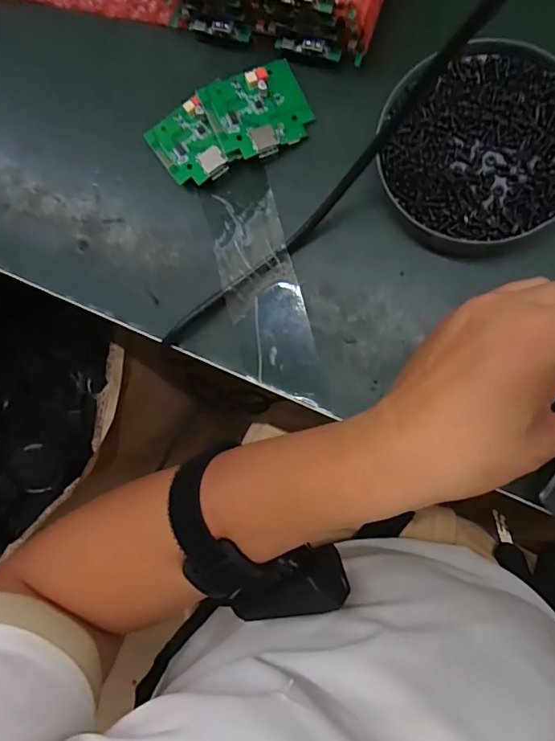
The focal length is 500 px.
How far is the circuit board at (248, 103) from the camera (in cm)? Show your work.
Edges: (214, 133), (303, 92)
Real size ≈ 5.9 cm
Apparent size = √((303 - 214)² + (133 - 92)²) = 98 px
Distance from the camera = focal length · real size / apparent size = 500 · 5.9 / 98 = 30.1 cm
